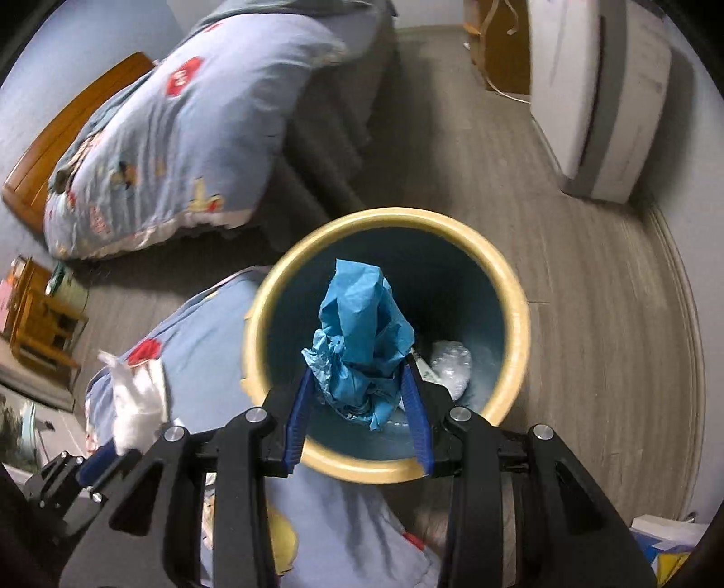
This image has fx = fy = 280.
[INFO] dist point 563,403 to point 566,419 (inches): 1.2
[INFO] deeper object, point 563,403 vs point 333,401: point 563,403
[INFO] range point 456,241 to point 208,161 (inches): 10.4
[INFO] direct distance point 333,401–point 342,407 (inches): 0.2
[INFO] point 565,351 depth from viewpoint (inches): 15.5
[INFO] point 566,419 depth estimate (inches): 13.5
